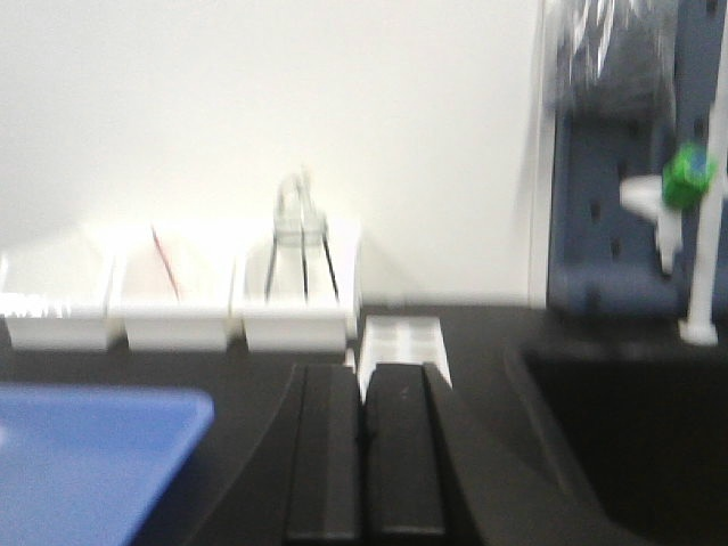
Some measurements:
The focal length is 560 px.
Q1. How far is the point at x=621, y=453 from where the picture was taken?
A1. 741 mm

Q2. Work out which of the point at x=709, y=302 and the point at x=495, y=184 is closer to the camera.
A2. the point at x=709, y=302

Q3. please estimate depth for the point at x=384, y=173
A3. 888 mm

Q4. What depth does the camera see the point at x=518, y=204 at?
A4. 888 mm

